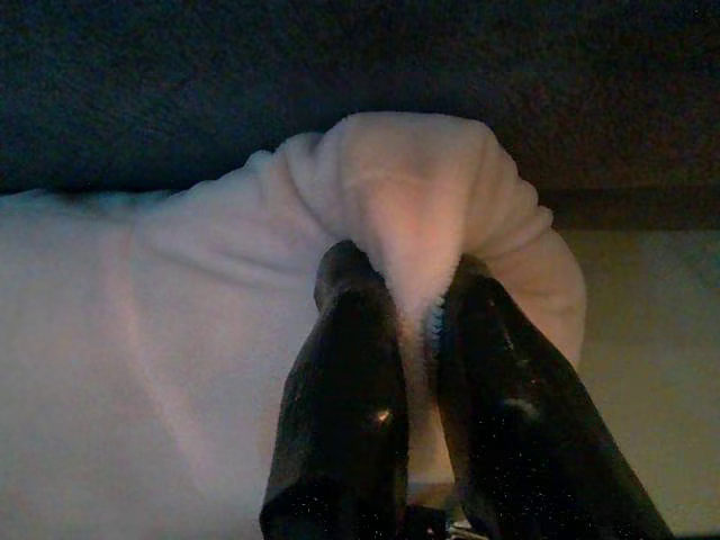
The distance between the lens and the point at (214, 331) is 11.3 cm.
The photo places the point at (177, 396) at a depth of 11.4 cm.
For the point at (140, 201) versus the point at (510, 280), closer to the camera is the point at (510, 280).
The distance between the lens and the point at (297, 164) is 9.9 cm.
